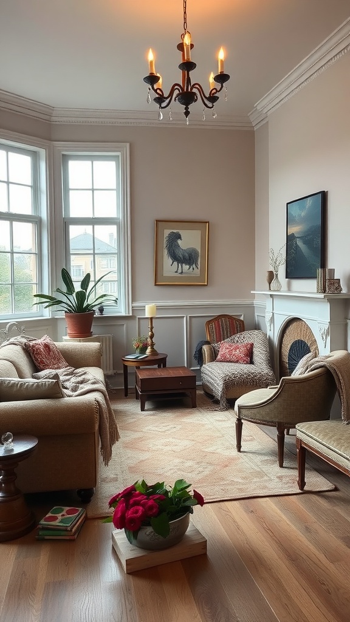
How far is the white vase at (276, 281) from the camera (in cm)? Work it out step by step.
Edges: (275, 272), (275, 291)
Physical size ≈ 20.0 cm
Apparent size = 291 - 272 = 19 px
Focal length ≈ 490 px
Depth = focal length · physical size / apparent size = 490 · 20.0 / 19 = 515.8 cm
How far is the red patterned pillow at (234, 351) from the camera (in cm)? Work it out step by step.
Edges: (218, 351), (252, 353)
Physical size ≈ 37.3 cm
Apparent size = √((252 - 218)² + (353 - 351)²) = 34 px
Depth = focal length · physical size / apparent size = 490 · 37.3 / 34 = 537.6 cm
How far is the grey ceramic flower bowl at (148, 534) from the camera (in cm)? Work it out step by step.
Edges: (127, 539), (189, 522)
Physical size ≈ 29.8 cm
Apparent size = √((189 - 127)² + (539 - 522)²) = 64 px
Depth = focal length · physical size / apparent size = 490 · 29.8 / 64 = 228.2 cm
